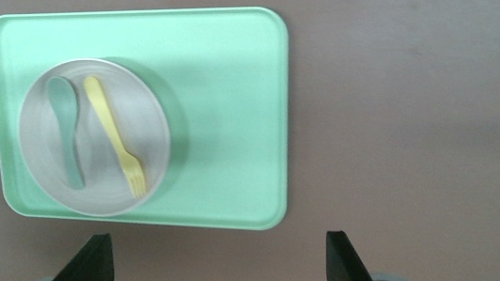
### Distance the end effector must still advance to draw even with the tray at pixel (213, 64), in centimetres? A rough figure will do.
28 cm.

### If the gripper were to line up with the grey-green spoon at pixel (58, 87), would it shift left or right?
Left.

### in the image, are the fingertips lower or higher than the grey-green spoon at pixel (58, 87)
Lower.

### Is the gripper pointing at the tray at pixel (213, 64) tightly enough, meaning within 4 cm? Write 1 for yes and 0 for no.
0

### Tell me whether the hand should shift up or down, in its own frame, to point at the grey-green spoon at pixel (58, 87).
Up.

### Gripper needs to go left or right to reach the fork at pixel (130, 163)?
Left.

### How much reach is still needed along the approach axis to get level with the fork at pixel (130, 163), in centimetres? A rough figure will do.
29 cm.

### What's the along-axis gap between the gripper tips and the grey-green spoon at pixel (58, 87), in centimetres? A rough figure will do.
29 cm.

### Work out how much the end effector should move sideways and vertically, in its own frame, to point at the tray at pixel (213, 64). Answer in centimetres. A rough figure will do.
Left 2 cm / up 8 cm.

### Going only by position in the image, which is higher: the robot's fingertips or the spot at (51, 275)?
The robot's fingertips.

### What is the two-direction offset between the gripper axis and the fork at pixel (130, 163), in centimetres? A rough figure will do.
Left 13 cm / down 5 cm.

